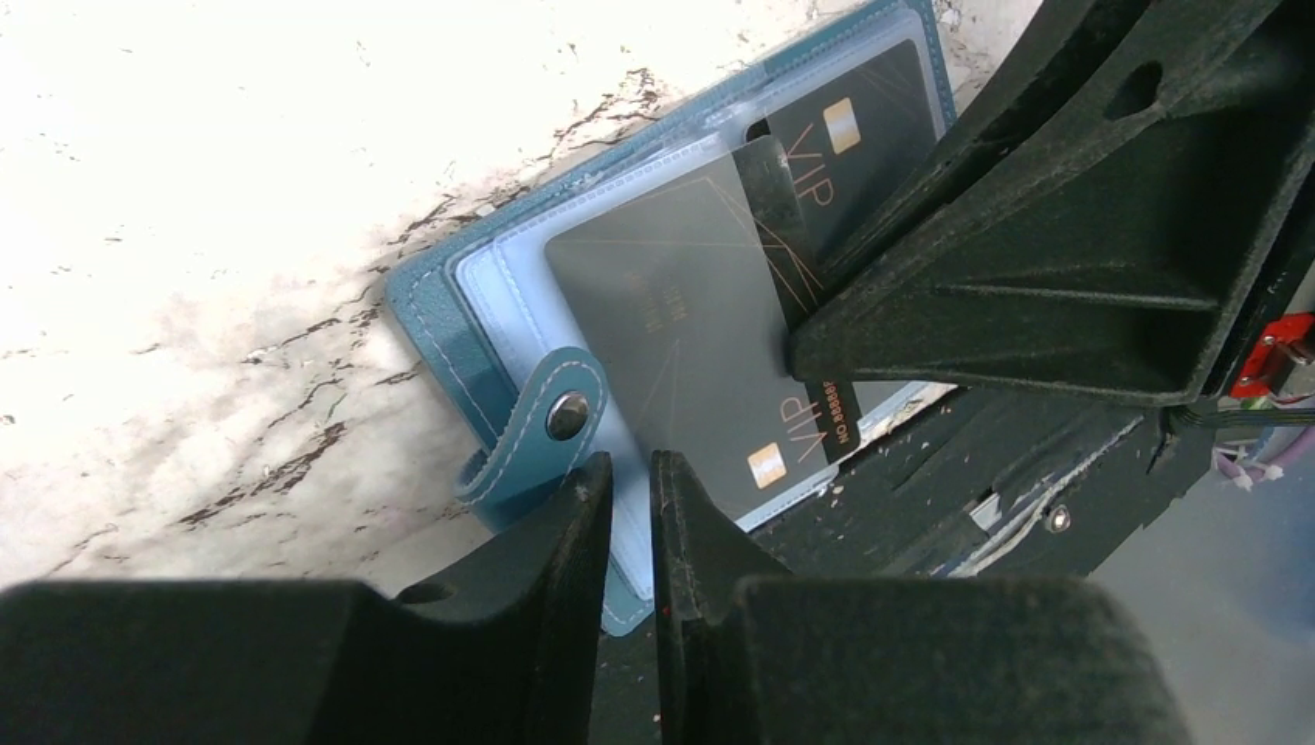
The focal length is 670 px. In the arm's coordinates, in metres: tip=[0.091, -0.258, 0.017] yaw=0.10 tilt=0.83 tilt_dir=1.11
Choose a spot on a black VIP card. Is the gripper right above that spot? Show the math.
Black VIP card: at (856, 131)
Spot straight below the gripper: (623, 460)
Error right in the image: about 0.061 m
Error up in the image: about 0.074 m
Image right, in the arm's axes = (cos(yaw), sin(yaw)) = (cos(0.10), sin(0.10)) = (0.995, 0.100)
Image up, in the arm's axes = (-sin(yaw), cos(yaw)) = (-0.100, 0.995)
Move = error right * image right + error up * image up = 0.061 * (0.995, 0.100) + 0.074 * (-0.100, 0.995) = (0.053, 0.080) m
Goal = tip + move = (0.091, -0.258) + (0.053, 0.080) = (0.144, -0.178) m
Distance to move = sqrt(0.053^2 + 0.080^2) = 0.096 m
Lined up (within 0.02 m)? 0.096 >= 0.02, so no
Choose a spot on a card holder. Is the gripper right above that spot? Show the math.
Card holder: at (431, 303)
Spot straight below the gripper: (623, 460)
Error right in the image: about -0.039 m
Error up in the image: about 0.037 m
Image right, in the arm's axes = (cos(yaw), sin(yaw)) = (cos(0.10), sin(0.10)) = (0.995, 0.100)
Image up, in the arm's axes = (-sin(yaw), cos(yaw)) = (-0.100, 0.995)
Move = error right * image right + error up * image up = -0.039 * (0.995, 0.100) + 0.037 * (-0.100, 0.995) = (-0.043, 0.033) m
Goal = tip + move = (0.091, -0.258) + (-0.043, 0.033) = (0.048, -0.225) m
Distance to move = sqrt((-0.043)^2 + 0.033^2) = 0.054 m
Lined up (within 0.02 m)? 0.054 >= 0.02, so no
